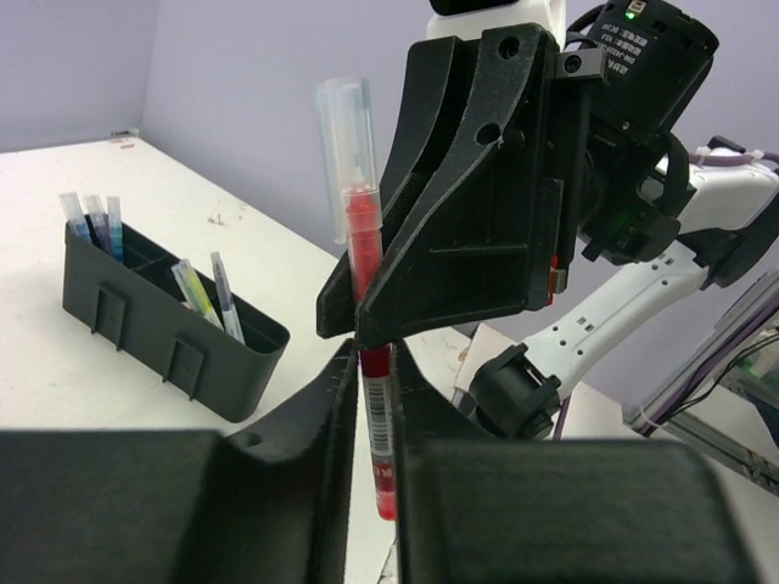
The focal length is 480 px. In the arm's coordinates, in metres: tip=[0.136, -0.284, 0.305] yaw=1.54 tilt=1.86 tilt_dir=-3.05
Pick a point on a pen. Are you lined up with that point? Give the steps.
Pen: pixel (365, 262)
Where the gripper would land if lowered vertically: (370, 373)
Gap right in the image ≈ -0.014 m
Gap up in the image ≈ 0.005 m
Image right, in the arm's axes = (cos(yaw), sin(yaw)) = (cos(1.54), sin(1.54)) = (0.031, 1.000)
Image up, in the arm's axes = (-sin(yaw), cos(yaw)) = (-1.000, 0.031)
Move = gap right × image right + gap up × image up = -0.014 × (0.031, 1.000) + 0.005 × (-1.000, 0.031) = (-0.005, -0.014) m
Goal = tip + move = (0.136, -0.284) + (-0.005, -0.014) = (0.131, -0.298) m
Distance to move = √((-0.005)² + (-0.014)²) = 0.015 m
Lined up (within 0.02 m)? 0.015 < 0.02, so yes
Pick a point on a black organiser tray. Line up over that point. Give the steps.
Black organiser tray: pixel (146, 323)
Where the gripper would land if lowered vertically: (370, 373)
Gap right in the image ≈ -0.147 m
Gap up in the image ≈ 0.259 m
Image right, in the arm's axes = (cos(yaw), sin(yaw)) = (cos(1.54), sin(1.54)) = (0.031, 1.000)
Image up, in the arm's axes = (-sin(yaw), cos(yaw)) = (-1.000, 0.031)
Move = gap right × image right + gap up × image up = -0.147 × (0.031, 1.000) + 0.259 × (-1.000, 0.031) = (-0.264, -0.139) m
Goal = tip + move = (0.136, -0.284) + (-0.264, -0.139) = (-0.128, -0.423) m
Distance to move = √((-0.264)² + (-0.139)²) = 0.298 m
Lined up already (within 0.02 m)? 0.298 ≥ 0.02, so no
